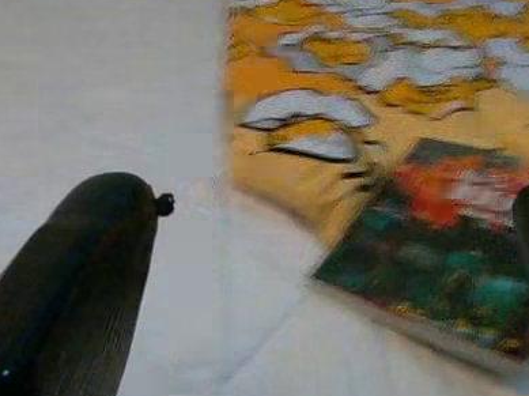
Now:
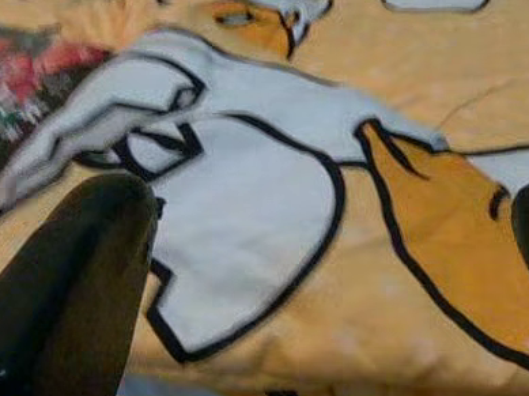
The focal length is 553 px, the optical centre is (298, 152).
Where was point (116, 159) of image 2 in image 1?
out of view
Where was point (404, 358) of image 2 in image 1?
out of view
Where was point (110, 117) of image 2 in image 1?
out of view
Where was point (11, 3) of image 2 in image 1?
[426, 124]
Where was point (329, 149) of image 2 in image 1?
out of view
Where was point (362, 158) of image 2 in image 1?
out of view
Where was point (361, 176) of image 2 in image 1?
out of view
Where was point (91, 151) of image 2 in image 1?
out of view
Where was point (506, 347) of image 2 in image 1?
out of view
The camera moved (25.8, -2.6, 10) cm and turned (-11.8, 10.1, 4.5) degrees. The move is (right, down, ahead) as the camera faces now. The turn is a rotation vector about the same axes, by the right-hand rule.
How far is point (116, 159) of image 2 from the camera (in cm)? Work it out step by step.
Same point in image 1: out of view, so can't triangulate
Estimated depth ≈ 25.4 cm
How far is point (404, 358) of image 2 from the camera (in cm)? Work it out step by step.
Same point in image 1: out of view, so can't triangulate
Estimated depth ≈ 21.7 cm
